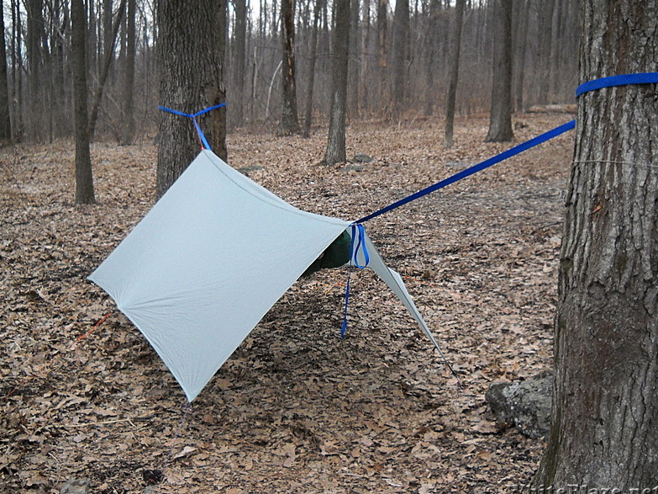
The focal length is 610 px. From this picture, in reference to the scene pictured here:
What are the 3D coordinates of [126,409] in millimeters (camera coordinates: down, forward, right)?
(1149, 4308, -1435)

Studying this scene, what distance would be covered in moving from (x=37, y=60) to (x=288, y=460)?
802 inches

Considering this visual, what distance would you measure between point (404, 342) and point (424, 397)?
0.90 m

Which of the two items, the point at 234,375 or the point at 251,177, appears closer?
the point at 234,375

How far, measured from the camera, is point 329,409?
430 centimetres

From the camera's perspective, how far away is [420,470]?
11.6ft

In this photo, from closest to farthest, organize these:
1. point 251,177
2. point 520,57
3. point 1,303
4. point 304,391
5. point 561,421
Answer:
point 561,421, point 304,391, point 1,303, point 251,177, point 520,57

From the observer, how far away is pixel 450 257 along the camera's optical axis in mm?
7160

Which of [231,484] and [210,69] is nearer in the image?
[231,484]

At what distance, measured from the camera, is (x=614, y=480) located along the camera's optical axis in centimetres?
252

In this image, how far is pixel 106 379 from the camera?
473 cm

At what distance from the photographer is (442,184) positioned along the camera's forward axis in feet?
11.1

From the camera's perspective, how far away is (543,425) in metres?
3.67

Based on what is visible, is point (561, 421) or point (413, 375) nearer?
point (561, 421)

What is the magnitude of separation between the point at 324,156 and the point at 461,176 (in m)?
10.1

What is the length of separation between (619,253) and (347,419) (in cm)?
232

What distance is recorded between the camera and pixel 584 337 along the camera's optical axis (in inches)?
100

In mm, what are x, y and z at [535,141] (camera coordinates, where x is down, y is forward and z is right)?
(-533, 3090, 1048)

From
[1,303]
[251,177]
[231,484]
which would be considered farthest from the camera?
[251,177]

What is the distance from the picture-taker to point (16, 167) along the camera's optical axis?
14.7 meters

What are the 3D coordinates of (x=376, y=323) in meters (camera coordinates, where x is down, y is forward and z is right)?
(0.71, 5.65, 0.44)

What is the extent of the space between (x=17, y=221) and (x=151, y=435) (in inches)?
267

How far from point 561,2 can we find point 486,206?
21.7 meters
